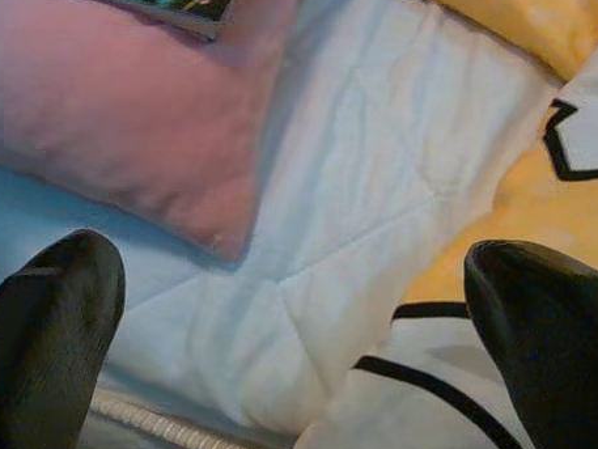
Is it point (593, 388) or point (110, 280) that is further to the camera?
point (110, 280)

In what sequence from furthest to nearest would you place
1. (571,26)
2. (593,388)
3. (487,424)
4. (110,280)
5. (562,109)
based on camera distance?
(571,26) > (562,109) > (487,424) > (110,280) > (593,388)

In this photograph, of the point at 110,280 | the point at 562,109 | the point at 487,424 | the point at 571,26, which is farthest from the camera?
the point at 571,26

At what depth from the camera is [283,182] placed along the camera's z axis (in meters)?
0.27

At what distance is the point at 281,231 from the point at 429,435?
0.11 meters

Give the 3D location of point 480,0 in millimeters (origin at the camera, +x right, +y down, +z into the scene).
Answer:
(104, -128, 310)

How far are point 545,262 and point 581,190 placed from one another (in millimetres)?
140

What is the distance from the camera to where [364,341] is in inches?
9.04

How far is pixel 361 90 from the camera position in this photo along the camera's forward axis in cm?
29.7

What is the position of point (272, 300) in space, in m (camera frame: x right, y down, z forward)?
(-0.013, 0.035, 0.248)

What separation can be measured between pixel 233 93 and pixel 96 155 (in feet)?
0.21

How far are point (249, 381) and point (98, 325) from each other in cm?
16.6

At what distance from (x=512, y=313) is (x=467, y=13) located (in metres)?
0.28

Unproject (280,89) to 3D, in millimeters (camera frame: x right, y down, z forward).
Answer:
(-11, -75, 295)

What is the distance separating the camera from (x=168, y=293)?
0.25 metres

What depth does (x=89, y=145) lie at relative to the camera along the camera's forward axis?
0.21m

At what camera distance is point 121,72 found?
203 millimetres

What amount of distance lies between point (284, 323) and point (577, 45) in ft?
0.65

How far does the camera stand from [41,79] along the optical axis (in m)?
0.20

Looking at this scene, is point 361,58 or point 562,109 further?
point 361,58

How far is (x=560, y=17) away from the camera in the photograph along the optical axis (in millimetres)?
281

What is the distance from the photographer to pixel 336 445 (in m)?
0.21

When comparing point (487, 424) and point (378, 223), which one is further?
point (378, 223)
